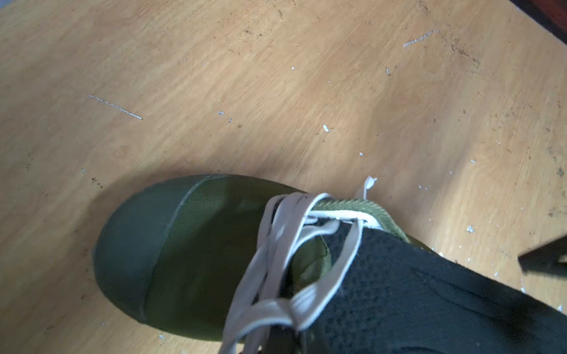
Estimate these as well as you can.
Prompt: At what distance from the camera does the point at column 319, row 167 appear? (in cm) Roughly is fine. Return JSON.
Response: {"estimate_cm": 21}

Prompt: Quick one: the point at column 468, row 32 or the point at column 43, row 224, which is farther out from the camera? Return JSON.
Response: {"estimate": "point at column 468, row 32"}

Prompt: Say the depth of the point at column 47, row 54. (in cm) Roughly is fine. Return JSON.
Response: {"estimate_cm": 20}

